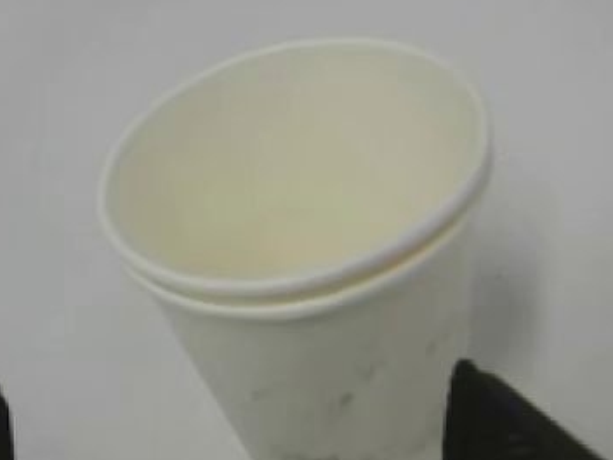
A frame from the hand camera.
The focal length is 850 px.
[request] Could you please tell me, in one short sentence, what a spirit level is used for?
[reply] A spirit level is used to check whether a surface is perfectly horizontal or vertical.
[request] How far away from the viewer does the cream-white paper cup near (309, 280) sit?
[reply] Somewhere near 0.133 metres.
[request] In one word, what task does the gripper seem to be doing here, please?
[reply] Grasping
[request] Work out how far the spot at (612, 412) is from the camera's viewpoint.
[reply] It's roughly 0.206 metres from the lens.
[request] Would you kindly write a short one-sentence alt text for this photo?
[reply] A close view of two nested off-white paper cups against a plain grey surface, with dark gripper parts at the lower edges.
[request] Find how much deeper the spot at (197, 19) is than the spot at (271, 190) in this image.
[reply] 0.205 metres, approximately.
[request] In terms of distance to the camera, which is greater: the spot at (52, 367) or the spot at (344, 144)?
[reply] That would be the spot at (52, 367).
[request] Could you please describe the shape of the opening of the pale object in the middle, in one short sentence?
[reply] It is round, and looks oval from this angle.
